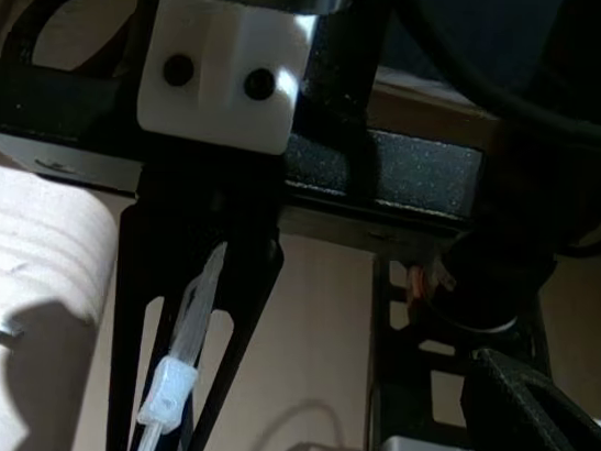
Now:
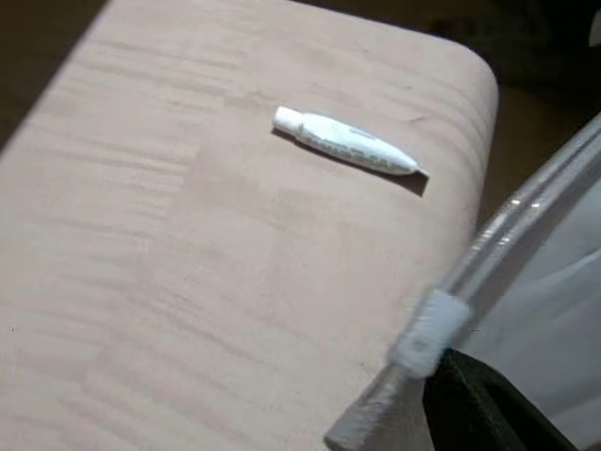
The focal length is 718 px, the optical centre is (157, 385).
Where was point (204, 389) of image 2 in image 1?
out of view
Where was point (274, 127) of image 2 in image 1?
out of view
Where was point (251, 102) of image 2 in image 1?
out of view
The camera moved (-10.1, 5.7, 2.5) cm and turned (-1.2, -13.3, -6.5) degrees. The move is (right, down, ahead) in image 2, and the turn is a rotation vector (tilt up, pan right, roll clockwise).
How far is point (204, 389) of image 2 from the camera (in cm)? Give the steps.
Match in image 1: out of view, so can't triangulate
Estimated depth ≈ 26.2 cm
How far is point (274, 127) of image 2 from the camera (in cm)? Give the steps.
Match in image 1: out of view, so can't triangulate
Estimated depth ≈ 33.3 cm
